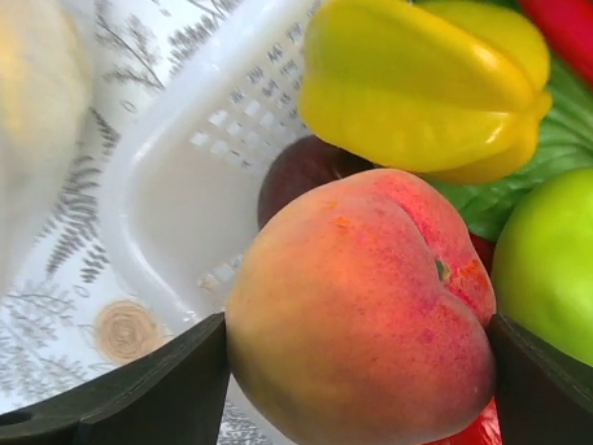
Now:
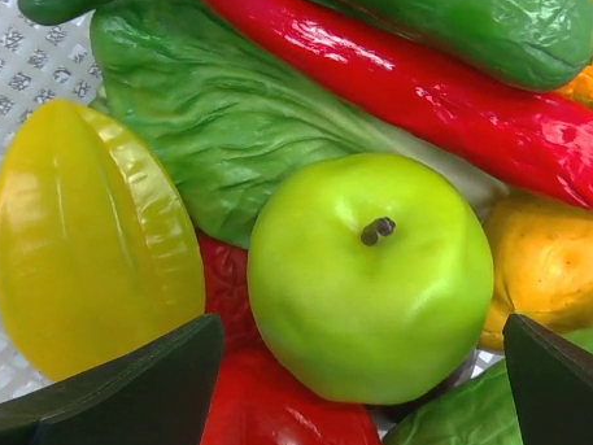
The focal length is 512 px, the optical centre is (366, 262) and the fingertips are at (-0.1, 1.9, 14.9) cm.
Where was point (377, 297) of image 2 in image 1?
out of view
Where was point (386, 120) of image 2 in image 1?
out of view
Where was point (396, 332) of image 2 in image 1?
out of view
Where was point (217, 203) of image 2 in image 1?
[463, 187]
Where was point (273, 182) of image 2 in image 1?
[520, 178]
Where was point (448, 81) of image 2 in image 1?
out of view
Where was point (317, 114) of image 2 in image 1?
[581, 122]
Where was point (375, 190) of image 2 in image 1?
out of view
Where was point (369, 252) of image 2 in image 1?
out of view
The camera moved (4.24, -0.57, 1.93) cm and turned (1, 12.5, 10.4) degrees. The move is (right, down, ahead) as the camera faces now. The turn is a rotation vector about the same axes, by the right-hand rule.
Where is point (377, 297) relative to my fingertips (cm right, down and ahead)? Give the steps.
In image 1: out of view, so can't triangulate
Depth ≈ 13.6 cm
Right of the camera = (x − centre x) × depth ÷ focal length = (377 − 366) × 13.6 ÷ 512 = 0.3 cm
Down from the camera = (y − centre y) × depth ÷ focal length = (297 − 262) × 13.6 ÷ 512 = 0.9 cm
Offset = (right, down, depth) − fingertips = (0.3, 0.9, 13.6) − (-0.1, 1.9, 14.9) = (0.4, -1.0, -1.3) cm
Would the fingertips close on that exact spot? maybe
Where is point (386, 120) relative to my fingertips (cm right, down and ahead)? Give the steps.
In image 1: out of view, so can't triangulate
Depth ≈ 15.9 cm
Right of the camera = (x − centre x) × depth ÷ focal length = (386 − 366) × 15.9 ÷ 512 = 0.6 cm
Down from the camera = (y − centre y) × depth ÷ focal length = (120 − 262) × 15.9 ÷ 512 = -4.4 cm
Offset = (right, down, depth) − fingertips = (0.6, -4.4, 15.9) − (-0.1, 1.9, 14.9) = (0.7, -6.3, 1.0) cm
Would the fingertips close on that exact spot? no
